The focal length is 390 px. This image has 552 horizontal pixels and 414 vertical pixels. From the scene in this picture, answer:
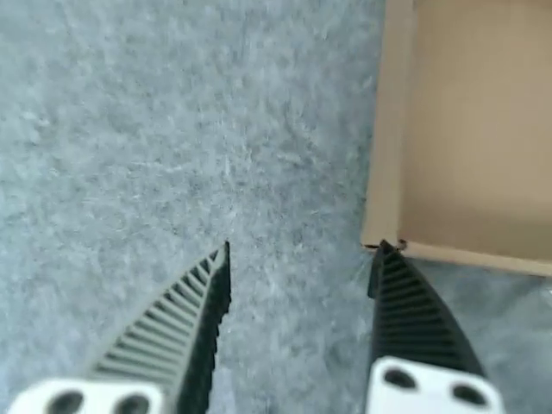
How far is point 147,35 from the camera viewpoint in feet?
0.67

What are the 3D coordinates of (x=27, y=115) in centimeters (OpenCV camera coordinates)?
(-13.0, -5.0, 20.4)

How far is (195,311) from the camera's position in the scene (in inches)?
3.90

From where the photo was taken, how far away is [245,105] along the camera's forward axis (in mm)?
202

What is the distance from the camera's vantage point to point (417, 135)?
7.84 inches

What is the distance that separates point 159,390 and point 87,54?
192 mm

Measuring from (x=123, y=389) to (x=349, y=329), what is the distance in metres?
0.14

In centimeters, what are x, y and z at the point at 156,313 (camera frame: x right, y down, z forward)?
(-3.0, 2.6, 9.7)

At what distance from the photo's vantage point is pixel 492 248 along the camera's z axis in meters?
0.19

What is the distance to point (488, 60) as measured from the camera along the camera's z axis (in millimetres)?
198

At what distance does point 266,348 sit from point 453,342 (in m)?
0.12

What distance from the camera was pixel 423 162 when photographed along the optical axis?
19.8cm

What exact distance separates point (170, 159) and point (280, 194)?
0.198ft

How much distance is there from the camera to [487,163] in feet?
0.64

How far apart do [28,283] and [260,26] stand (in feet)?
0.59

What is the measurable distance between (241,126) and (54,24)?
11.5 centimetres

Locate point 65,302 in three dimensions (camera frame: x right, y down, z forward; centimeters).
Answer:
(-10.7, 4.7, 19.9)

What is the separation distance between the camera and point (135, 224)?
0.656 ft
